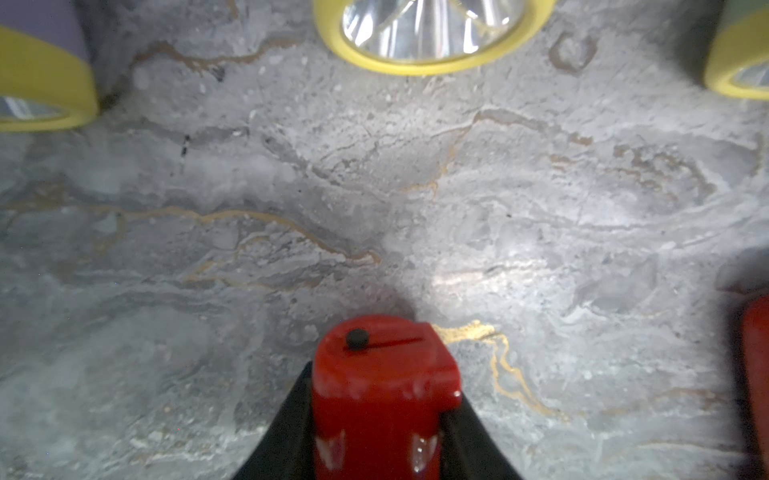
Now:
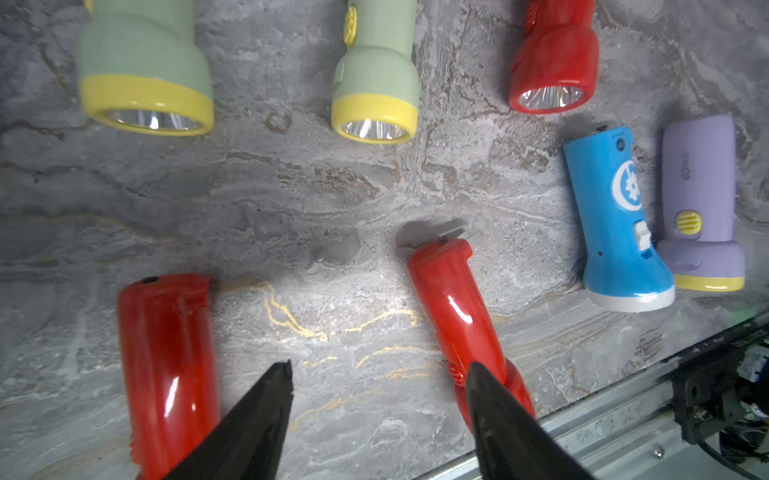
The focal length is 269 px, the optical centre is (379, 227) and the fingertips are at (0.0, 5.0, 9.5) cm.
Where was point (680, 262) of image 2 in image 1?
out of view
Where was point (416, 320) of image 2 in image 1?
[710, 405]
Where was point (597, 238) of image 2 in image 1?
out of view
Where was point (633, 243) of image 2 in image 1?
out of view
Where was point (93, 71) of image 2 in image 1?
out of view
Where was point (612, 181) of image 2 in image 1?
out of view
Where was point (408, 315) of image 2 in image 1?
[699, 397]
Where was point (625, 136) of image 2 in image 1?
out of view
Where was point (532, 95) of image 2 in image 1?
out of view
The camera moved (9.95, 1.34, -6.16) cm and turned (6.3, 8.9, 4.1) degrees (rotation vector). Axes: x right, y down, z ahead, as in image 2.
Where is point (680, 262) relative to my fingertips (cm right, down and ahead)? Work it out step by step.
In image 1: out of view, so can't triangulate
Depth ≈ 20.7 cm
Right of the camera ≈ 23.3 cm
Down from the camera ≈ 2.6 cm
From the fingertips = (right, down, depth) − fingertips = (23.3, 2.6, 20.7) − (0.0, 5.0, 9.5) = (23.3, -2.4, 11.2) cm
Between the fingers? no
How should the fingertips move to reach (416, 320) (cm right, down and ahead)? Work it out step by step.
In image 1: (710, 405)
Lens distortion: small
Without the rotation = (710, 405) rotated by (-6.3, -8.9, -4.1) degrees = (650, 395)
Disparity in x = 650 − 416 = 234 px
Pixels from centre = 650 − 379 = 271 px
Depth = (focal length × move right − pixels from centre × move ahead) / disparity = (269 × 9.95 − 271 × (-6.16)) / 234 = (2676.55 − (-1669.36)) / 234 = 4345.91 / 234 = 18.6 cm
Right of the camera ≈ 2.6 cm
Down from the camera ≈ 6.0 cm
From the fingertips = (right, down, depth) − fingertips = (2.6, 6.0, 18.6) − (0.0, 5.0, 9.5) = (2.6, 1.0, 9.1) cm
Between the fingers? no
